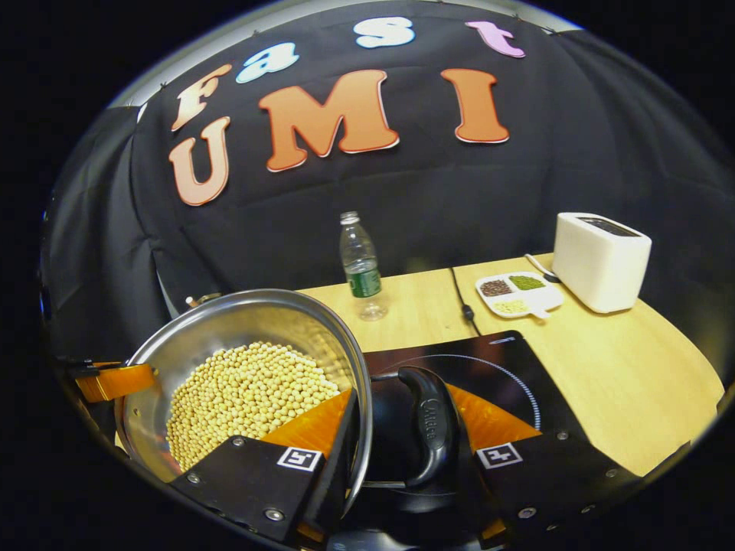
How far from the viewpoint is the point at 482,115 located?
0.468 m

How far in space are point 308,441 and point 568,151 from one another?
89.8 centimetres

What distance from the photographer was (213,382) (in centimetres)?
19.7

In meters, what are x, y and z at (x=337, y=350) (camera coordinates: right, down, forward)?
(-0.023, 0.063, 0.175)

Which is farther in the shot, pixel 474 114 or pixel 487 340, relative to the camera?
pixel 474 114

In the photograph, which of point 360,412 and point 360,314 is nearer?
point 360,412

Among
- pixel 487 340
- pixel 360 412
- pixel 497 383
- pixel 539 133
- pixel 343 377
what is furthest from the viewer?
pixel 539 133

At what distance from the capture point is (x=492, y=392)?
202 millimetres

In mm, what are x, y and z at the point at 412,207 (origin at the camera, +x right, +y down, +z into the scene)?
(116, -207, 622)

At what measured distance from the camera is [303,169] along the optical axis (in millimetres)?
587

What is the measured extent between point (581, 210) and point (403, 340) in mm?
740

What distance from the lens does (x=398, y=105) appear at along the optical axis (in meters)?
0.482

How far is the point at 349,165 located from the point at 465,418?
0.637 m

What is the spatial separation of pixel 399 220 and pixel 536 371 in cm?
53.7

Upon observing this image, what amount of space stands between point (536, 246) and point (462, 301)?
42.0cm

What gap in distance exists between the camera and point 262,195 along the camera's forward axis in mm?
630

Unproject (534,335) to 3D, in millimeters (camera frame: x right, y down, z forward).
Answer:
(258, 107, 307)

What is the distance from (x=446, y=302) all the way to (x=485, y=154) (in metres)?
0.464

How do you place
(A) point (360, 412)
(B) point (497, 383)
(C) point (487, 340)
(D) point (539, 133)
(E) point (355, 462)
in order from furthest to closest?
(D) point (539, 133)
(C) point (487, 340)
(B) point (497, 383)
(A) point (360, 412)
(E) point (355, 462)

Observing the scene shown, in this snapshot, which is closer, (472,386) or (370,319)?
(472,386)

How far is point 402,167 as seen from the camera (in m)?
0.571

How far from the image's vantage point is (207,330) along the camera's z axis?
0.759 ft

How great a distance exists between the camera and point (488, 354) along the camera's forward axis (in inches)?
10.11
